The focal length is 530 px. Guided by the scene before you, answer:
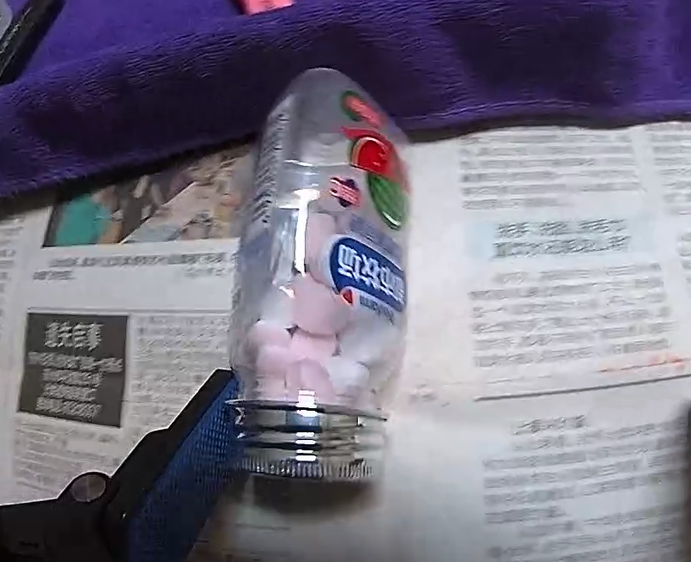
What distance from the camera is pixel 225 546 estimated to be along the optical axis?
111 mm

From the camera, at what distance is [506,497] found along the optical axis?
0.103m

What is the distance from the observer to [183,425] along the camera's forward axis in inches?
3.61

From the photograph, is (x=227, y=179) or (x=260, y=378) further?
(x=227, y=179)

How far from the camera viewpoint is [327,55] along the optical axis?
4.62 inches

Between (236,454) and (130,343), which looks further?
(130,343)

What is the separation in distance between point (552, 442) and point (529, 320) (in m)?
0.029

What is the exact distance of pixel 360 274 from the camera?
0.320 feet

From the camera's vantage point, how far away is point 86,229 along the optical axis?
0.147 m

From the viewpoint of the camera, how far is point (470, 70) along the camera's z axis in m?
0.120

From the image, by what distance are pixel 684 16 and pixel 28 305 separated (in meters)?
0.211

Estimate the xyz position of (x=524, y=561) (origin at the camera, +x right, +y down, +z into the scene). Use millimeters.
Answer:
(34, 61, 97)

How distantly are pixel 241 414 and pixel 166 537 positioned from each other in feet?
0.099

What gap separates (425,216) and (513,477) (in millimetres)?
65

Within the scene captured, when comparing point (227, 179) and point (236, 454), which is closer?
point (236, 454)

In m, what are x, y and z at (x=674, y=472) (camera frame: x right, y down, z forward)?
(0.070, 0.045, 0.096)

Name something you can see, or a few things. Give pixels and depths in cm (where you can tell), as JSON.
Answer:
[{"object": "clear candy bottle", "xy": [320, 255]}, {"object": "purple towel", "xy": [195, 67], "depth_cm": 11.9}]

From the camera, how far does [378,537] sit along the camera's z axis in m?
0.106
